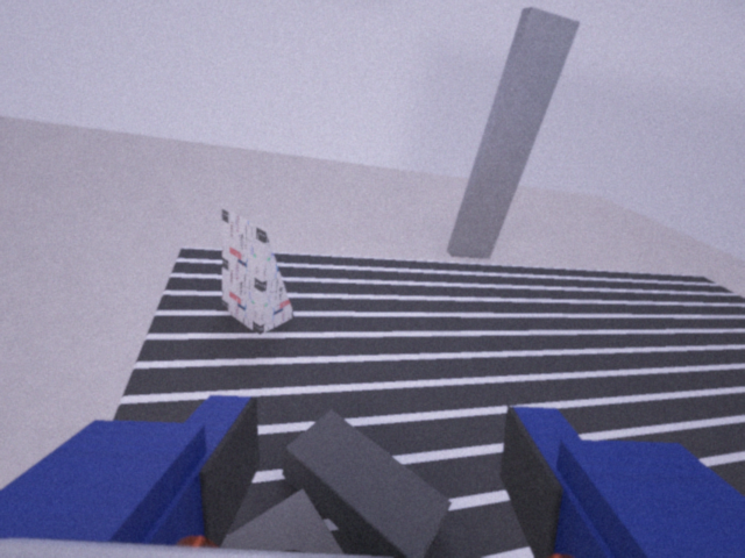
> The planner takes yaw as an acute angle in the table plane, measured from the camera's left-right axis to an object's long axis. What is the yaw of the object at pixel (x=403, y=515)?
36 degrees.
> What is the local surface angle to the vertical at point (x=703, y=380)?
90 degrees.
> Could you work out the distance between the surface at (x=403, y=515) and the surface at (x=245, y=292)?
24.4 centimeters.
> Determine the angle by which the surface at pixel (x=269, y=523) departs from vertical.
90 degrees.
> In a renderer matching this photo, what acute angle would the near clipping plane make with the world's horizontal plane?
61 degrees.
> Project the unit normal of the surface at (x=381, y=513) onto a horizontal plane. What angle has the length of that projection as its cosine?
90 degrees.
